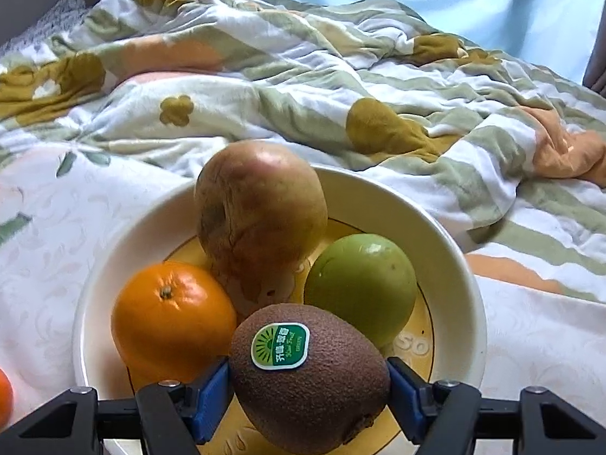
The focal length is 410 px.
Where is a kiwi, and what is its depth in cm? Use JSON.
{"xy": [310, 377], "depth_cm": 11.3}
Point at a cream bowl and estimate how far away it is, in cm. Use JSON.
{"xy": [456, 282], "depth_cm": 19.0}
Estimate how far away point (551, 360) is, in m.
0.19
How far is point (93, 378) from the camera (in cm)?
15.9
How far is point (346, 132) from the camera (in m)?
0.58
